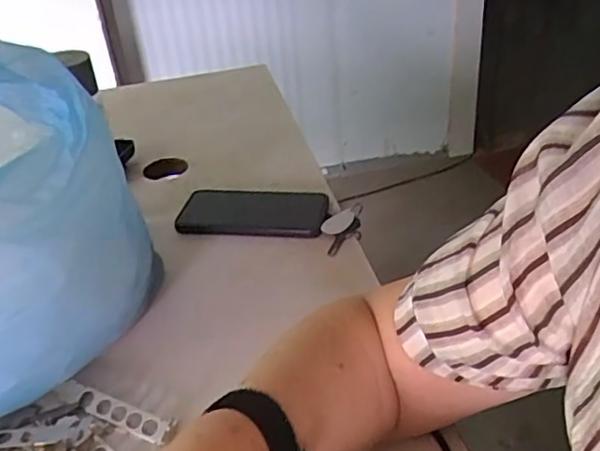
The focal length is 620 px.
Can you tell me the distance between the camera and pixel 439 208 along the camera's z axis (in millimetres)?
1920

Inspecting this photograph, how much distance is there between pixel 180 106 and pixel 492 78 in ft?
4.159

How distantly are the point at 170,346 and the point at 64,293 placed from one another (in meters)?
0.133

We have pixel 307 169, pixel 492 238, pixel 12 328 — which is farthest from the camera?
pixel 307 169

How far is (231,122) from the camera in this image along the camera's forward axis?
0.880 meters

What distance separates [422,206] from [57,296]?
1.606 metres

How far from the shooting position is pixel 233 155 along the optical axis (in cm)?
80.0

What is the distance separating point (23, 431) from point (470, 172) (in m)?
1.721

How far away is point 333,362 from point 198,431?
4.27 inches

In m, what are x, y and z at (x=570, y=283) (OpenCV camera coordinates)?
(0.125, 0.027, 0.286)

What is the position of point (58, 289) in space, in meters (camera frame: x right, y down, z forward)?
(-0.162, 0.043, 0.416)

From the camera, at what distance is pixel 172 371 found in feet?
1.678

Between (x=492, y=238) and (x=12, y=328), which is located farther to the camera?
(x=12, y=328)

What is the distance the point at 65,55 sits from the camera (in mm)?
603

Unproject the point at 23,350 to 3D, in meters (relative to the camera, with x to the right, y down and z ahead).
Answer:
(-0.190, 0.086, 0.427)

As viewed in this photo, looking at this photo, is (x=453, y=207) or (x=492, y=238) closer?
(x=492, y=238)

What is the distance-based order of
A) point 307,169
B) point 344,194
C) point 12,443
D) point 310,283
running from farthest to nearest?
point 344,194 → point 307,169 → point 310,283 → point 12,443

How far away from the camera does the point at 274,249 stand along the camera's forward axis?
640 millimetres

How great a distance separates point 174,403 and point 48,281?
5.80 inches

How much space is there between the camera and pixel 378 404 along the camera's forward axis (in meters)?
0.380

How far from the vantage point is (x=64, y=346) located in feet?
1.507

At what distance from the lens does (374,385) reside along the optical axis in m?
0.379

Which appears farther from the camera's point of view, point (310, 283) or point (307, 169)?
point (307, 169)
